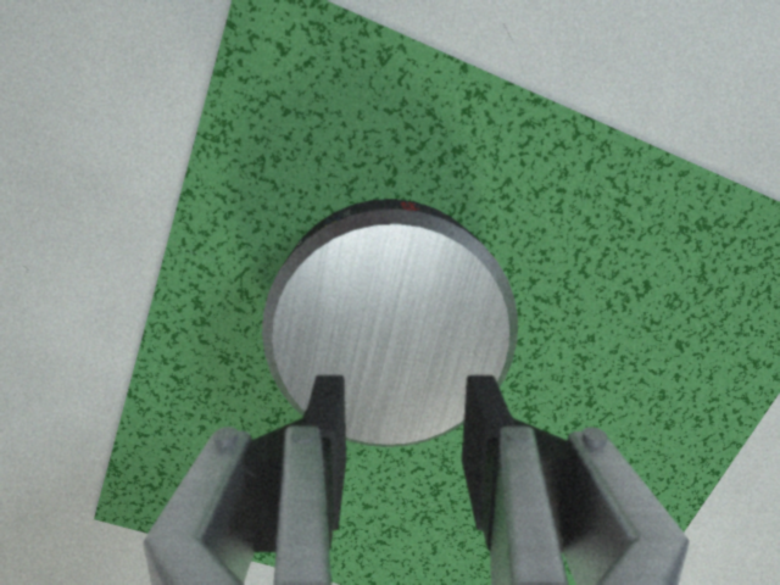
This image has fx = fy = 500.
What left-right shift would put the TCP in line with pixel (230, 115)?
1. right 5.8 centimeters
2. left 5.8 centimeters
2. left 5.8 centimeters
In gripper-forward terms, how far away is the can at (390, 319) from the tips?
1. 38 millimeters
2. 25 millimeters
1. 38 millimeters
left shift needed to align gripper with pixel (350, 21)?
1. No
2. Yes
2. Yes
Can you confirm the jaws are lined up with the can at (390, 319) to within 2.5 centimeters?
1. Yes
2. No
1. Yes
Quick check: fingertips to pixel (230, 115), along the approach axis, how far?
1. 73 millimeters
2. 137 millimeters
1. 73 millimeters
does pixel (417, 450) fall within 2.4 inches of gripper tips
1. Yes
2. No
2. No
